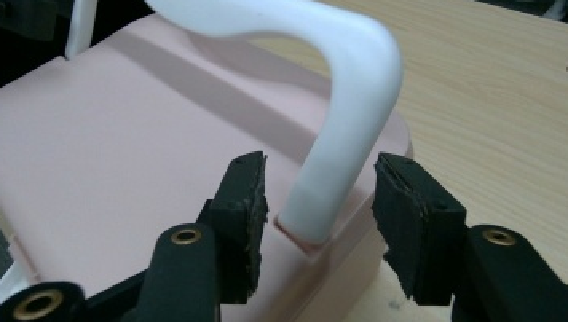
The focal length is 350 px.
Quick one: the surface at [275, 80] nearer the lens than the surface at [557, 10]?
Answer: yes
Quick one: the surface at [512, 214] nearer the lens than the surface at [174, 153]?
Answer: no
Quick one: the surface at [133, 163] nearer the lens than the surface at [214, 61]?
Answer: yes
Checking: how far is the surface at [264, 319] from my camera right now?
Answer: 4.5 inches
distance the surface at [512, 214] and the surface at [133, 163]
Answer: 11.1 inches
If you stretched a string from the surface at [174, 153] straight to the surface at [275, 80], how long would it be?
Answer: 3.0 inches
